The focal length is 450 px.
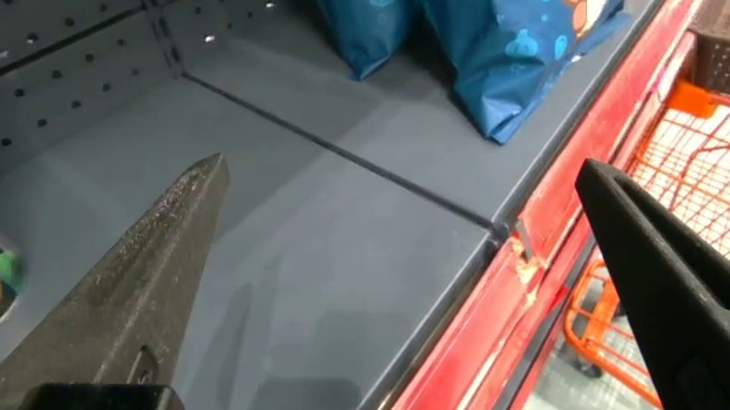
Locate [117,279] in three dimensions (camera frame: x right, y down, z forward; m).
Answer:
(-0.046, 0.014, 0.084)

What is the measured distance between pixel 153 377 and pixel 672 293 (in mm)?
100

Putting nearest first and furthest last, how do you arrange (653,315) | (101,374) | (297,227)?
(101,374) → (653,315) → (297,227)

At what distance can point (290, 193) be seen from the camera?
0.950 feet

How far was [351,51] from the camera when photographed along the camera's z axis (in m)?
0.39

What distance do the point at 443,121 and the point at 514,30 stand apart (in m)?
0.08

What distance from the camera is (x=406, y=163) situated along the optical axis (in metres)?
0.30

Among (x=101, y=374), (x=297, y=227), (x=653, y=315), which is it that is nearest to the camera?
(x=101, y=374)

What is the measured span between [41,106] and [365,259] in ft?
0.90

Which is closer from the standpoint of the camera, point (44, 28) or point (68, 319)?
point (68, 319)

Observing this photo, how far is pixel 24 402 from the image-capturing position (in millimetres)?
64

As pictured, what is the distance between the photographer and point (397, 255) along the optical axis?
0.845 ft

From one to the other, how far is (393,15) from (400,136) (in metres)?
0.13

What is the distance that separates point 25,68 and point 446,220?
0.31m

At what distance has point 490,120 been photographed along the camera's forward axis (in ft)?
1.00

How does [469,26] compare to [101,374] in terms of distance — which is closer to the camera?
[101,374]

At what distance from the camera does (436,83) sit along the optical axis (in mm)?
357

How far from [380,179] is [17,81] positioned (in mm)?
269

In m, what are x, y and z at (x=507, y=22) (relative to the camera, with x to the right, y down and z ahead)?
(0.096, -0.122, 0.300)

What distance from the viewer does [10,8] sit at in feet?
0.98

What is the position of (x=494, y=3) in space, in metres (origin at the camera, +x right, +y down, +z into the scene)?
(0.086, -0.134, 0.297)

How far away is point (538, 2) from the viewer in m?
0.30

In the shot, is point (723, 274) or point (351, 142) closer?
point (723, 274)
